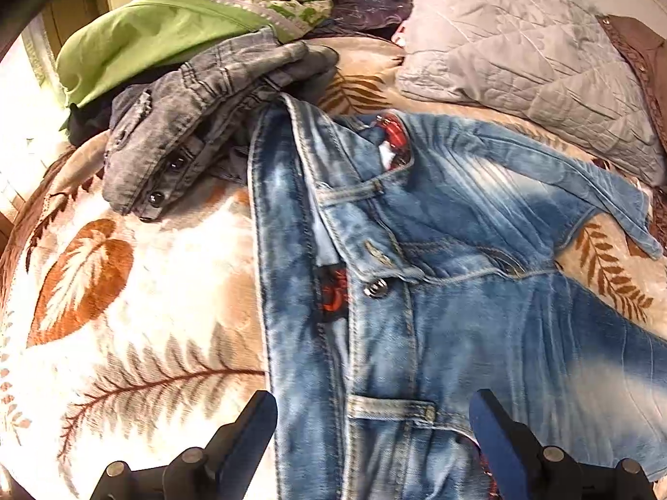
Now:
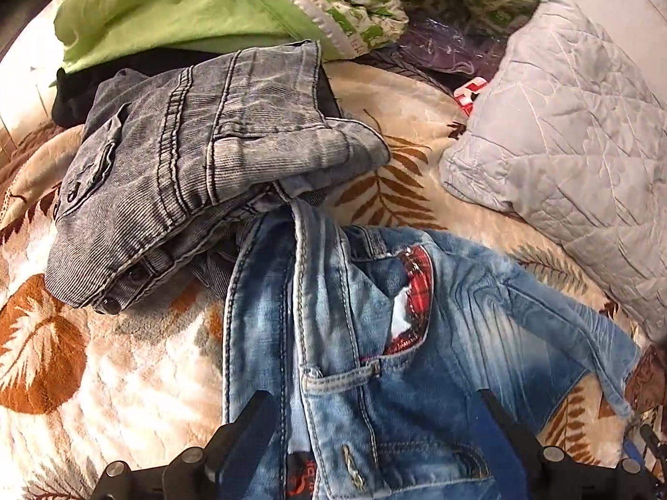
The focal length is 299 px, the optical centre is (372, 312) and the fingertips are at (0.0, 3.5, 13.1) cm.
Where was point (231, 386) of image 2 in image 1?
[260, 218]
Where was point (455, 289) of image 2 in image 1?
[431, 142]
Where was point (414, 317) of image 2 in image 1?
[396, 149]
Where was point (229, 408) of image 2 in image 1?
[259, 232]
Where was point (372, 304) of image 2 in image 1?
[361, 148]
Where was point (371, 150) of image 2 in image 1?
[323, 52]
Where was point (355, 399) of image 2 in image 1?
[366, 208]
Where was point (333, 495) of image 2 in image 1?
[361, 274]
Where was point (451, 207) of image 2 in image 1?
[413, 106]
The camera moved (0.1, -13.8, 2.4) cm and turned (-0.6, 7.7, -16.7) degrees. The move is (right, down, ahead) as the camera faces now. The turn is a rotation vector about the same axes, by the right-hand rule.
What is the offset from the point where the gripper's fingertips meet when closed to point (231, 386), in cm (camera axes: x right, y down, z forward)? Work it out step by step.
Same point in image 1: (260, 218)
Lens distortion: too large to triangulate
Estimated depth ≈ 16.3 cm
Right of the camera ≈ -8.5 cm
Down from the camera ≈ 4.5 cm
From the fingertips = (right, down, depth) - fingertips = (-8.5, 4.5, 16.3) - (0.0, 3.5, 13.1) = (-8.5, 1.0, 3.2) cm
Would closing now pinch that exact spot? no
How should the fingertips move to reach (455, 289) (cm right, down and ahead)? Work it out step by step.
Same point in image 1: (431, 142)
Lens distortion: too large to triangulate
Estimated depth ≈ 25.1 cm
Right of the camera ≈ 7.2 cm
Down from the camera ≈ -2.0 cm
From the fingertips = (right, down, depth) - fingertips = (7.2, -2.0, 25.1) - (0.0, 3.5, 13.1) = (7.2, -5.5, 12.0) cm
Would closing now pinch that exact spot? no
